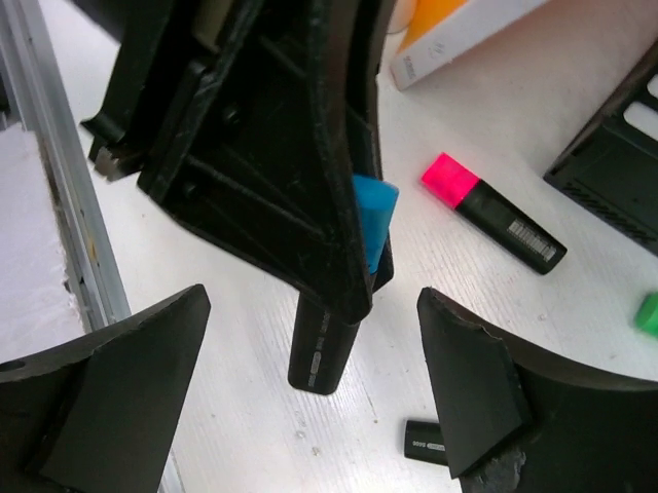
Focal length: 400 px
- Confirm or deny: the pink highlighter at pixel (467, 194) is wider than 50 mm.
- no
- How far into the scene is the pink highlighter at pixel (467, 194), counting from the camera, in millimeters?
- about 268 mm
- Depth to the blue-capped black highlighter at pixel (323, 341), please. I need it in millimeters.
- about 164 mm
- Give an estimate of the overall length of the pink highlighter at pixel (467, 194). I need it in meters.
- about 0.10 m
